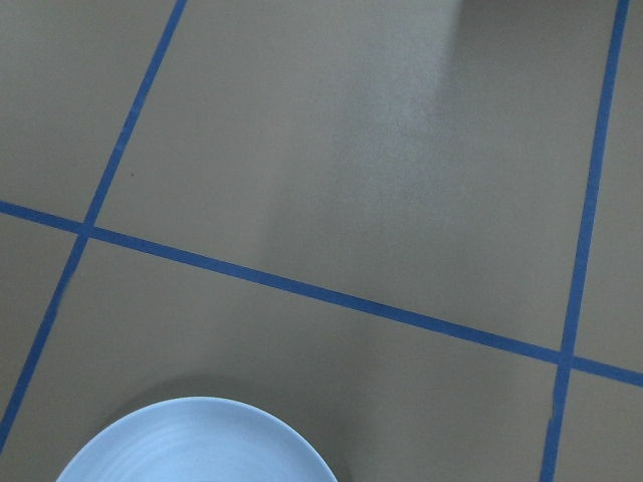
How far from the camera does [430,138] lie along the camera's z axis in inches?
15.74

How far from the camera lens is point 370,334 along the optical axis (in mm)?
365

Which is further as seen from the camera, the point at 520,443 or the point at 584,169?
the point at 584,169

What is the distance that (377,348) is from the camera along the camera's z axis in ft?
1.19

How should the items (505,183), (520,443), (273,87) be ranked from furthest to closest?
(273,87) → (505,183) → (520,443)

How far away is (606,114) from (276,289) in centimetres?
32.0

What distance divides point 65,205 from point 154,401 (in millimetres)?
181

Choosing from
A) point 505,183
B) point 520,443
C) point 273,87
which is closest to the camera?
point 520,443

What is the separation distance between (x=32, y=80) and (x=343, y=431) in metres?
0.41

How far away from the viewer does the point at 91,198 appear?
1.297 ft

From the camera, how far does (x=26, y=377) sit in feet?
1.20

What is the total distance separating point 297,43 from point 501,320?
299mm

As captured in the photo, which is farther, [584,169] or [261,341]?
[584,169]

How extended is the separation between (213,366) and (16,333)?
16.2cm

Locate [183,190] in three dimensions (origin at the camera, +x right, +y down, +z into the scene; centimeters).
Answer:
(-11.8, -4.2, 39.5)

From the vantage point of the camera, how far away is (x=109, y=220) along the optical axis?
1.282 ft

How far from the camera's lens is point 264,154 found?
401mm

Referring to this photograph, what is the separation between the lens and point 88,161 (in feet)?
1.32

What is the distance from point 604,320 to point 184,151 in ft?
1.22

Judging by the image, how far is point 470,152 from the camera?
39.6 cm

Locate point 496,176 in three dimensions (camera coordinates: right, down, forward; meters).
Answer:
(0.146, -0.053, 0.391)

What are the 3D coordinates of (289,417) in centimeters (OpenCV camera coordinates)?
(-2.5, 13.5, 35.3)
